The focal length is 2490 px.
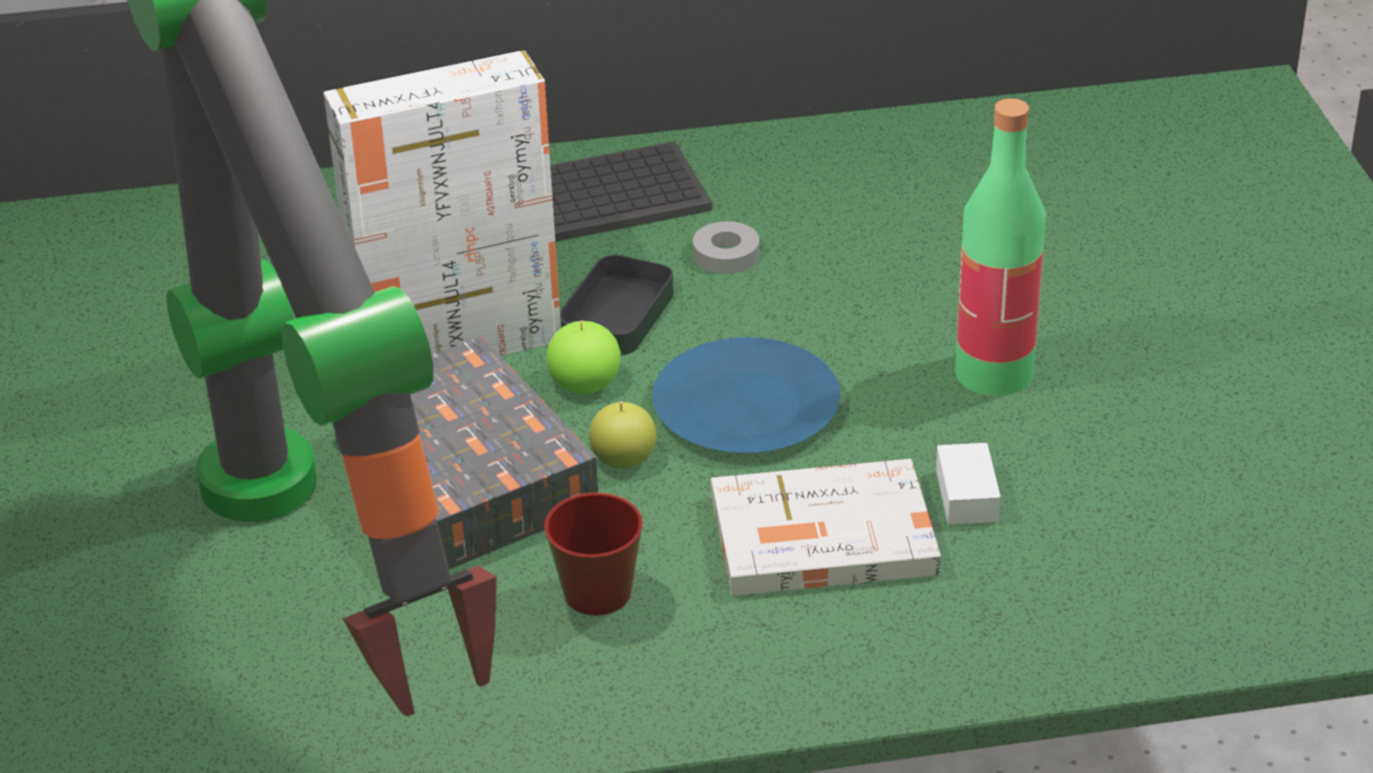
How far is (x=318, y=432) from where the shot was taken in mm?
2383

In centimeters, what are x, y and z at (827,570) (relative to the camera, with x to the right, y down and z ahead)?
(12.3, 16.1, 218.1)

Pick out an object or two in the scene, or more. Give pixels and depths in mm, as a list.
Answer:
- bottle (1001, 266): 2311 mm
- tray (622, 298): 2541 mm

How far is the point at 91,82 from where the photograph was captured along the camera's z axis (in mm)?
2645

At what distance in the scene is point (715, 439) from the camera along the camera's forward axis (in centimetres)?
234.1

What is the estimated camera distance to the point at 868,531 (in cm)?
221.5

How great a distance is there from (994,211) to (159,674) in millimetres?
855

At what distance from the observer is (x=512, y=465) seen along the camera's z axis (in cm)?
224.0

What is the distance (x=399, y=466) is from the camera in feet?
6.19

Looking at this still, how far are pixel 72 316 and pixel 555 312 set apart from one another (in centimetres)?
50.5

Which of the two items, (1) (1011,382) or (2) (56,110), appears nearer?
(1) (1011,382)

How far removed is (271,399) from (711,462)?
0.41 m

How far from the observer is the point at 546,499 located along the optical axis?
88.27 inches

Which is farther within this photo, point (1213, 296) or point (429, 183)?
point (1213, 296)

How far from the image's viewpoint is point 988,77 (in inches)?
111.33

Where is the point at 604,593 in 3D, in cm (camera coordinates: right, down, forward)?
(-7.1, 17.9, 214.9)

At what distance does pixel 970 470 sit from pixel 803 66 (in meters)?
0.68
